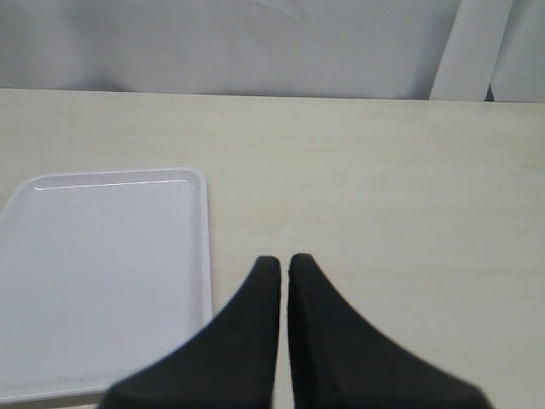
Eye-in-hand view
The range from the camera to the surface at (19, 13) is 63.0 cm.
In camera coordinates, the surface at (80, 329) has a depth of 32.3 cm.
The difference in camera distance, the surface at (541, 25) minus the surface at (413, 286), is 24.2 cm.
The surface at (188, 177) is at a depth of 48.5 cm.
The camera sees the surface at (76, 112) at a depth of 62.7 cm.
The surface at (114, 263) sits 37.9 cm from the camera.
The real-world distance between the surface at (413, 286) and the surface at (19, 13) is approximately 66.2 cm.
